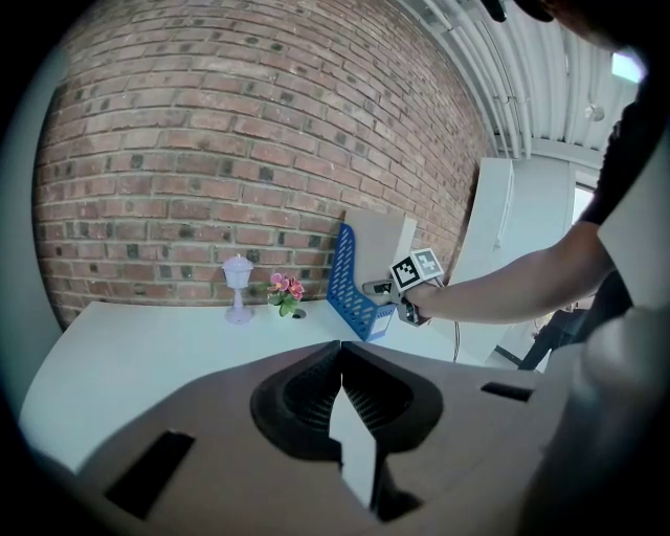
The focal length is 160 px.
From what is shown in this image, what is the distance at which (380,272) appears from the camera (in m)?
0.407

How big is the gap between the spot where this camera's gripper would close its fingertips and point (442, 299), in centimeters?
25.0

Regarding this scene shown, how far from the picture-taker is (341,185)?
49.2 cm

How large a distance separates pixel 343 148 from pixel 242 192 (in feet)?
1.122

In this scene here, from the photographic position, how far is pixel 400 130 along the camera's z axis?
511 mm

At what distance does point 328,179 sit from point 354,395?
0.521 metres

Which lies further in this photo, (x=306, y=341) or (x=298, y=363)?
(x=306, y=341)

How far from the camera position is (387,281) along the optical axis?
0.367 metres

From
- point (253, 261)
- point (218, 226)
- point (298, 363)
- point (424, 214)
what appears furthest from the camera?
point (424, 214)

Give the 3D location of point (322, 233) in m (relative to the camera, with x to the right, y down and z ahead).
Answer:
(-0.045, -0.107, 0.525)

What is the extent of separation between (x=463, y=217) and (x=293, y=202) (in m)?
1.362

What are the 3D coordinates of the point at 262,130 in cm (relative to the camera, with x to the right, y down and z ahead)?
(-19.4, -35.6, 31.7)

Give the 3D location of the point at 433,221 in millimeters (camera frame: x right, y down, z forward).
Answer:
(592, -269, 851)

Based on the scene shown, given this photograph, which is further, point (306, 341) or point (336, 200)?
point (336, 200)

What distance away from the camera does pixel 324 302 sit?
1.981 feet

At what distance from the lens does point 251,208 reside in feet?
1.270

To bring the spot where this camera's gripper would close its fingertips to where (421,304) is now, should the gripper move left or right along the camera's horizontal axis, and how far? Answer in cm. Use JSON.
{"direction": "right", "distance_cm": 17.0}

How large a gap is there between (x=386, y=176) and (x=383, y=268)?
1.340 ft

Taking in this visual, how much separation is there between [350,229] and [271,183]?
0.904 ft

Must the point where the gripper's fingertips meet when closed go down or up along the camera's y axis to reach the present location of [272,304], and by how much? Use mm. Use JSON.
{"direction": "down", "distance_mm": 47}

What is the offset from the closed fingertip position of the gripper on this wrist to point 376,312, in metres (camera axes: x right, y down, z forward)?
(0.098, 0.070, 0.291)

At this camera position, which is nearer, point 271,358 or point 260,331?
point 271,358

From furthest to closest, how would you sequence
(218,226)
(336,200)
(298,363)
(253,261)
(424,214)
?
(424,214)
(336,200)
(253,261)
(218,226)
(298,363)

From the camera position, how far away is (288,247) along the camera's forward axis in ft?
1.581

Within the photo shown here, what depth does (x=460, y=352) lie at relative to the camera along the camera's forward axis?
439 millimetres

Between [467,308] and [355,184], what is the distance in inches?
19.26

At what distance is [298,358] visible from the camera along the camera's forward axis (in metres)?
0.077
